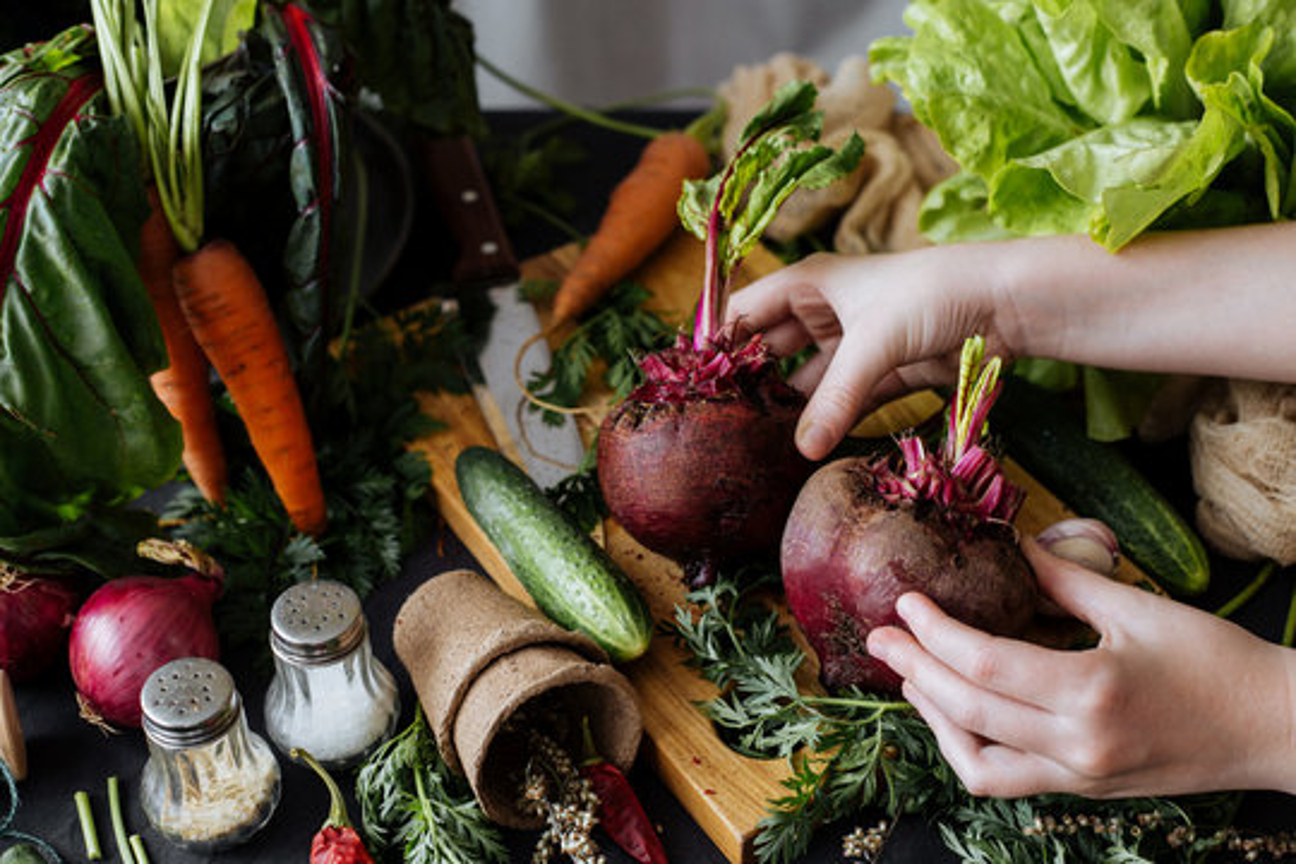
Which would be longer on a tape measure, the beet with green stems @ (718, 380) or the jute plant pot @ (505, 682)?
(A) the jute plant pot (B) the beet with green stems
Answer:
(B) the beet with green stems
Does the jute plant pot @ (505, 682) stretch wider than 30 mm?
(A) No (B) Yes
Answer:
(B) Yes
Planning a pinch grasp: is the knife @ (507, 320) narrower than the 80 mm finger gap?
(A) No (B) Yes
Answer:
(B) Yes
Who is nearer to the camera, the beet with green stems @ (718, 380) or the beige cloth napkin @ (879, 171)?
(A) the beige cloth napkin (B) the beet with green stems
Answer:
(B) the beet with green stems
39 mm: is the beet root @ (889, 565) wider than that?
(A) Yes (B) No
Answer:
(A) Yes
